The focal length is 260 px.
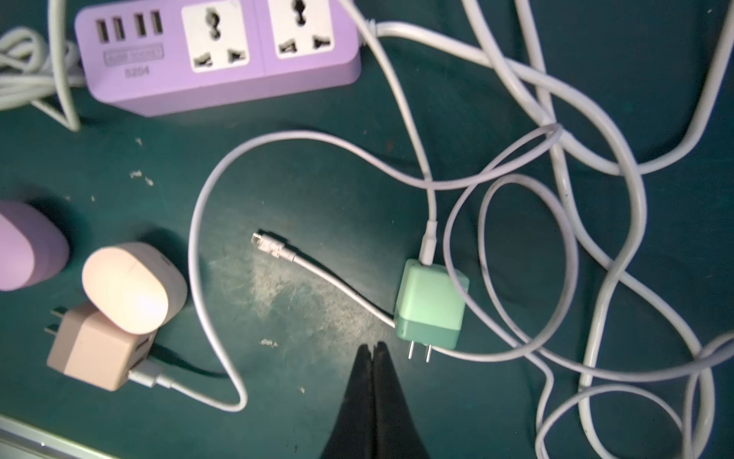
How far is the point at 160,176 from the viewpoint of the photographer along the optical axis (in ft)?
0.603

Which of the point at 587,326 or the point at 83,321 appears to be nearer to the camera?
the point at 83,321

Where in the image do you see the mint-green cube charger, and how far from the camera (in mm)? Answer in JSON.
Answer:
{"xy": [431, 306], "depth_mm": 168}

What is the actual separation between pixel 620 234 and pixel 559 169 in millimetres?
76

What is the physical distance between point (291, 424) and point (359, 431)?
0.182 metres

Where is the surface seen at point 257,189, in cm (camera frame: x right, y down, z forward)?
(-7.9, -1.7, 18.5)

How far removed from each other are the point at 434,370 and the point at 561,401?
0.334 feet

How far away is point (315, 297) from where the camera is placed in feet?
0.630

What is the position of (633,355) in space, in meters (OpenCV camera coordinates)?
(0.205, 0.102, 0.199)

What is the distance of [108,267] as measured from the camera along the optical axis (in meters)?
0.165

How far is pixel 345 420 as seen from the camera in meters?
0.068

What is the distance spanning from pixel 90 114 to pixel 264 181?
0.128m

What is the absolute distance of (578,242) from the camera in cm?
19.1

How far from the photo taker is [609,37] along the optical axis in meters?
0.180

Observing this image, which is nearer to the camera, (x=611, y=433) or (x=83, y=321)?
(x=83, y=321)

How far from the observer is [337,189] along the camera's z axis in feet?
0.610

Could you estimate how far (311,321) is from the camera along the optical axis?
194 millimetres
